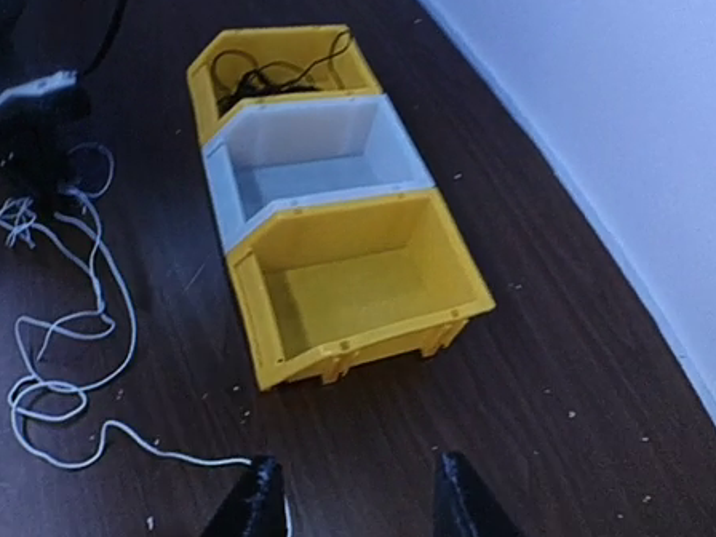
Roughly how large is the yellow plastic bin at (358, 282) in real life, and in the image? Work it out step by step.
True size: about 18.2 cm
Edges: (243, 313), (469, 255)
Size in pixels = sqrt((469 - 243)^2 + (313 - 255)^2) = 233 px
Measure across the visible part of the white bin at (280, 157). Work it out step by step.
True size: about 18.5 cm
Edges: (210, 187), (404, 126)
Size in pixels = sqrt((404 - 210)^2 + (187 - 126)^2) = 203 px
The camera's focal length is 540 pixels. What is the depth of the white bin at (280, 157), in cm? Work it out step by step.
Depth = focal length * true size / size in pixels = 540 * 18.5 / 203 = 49.2 cm
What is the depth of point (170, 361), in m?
0.40
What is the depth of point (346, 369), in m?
0.39
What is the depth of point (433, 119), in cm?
64.5
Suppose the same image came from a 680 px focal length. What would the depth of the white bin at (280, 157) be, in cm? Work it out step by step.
Depth = focal length * true size / size in pixels = 680 * 18.5 / 203 = 62.0 cm
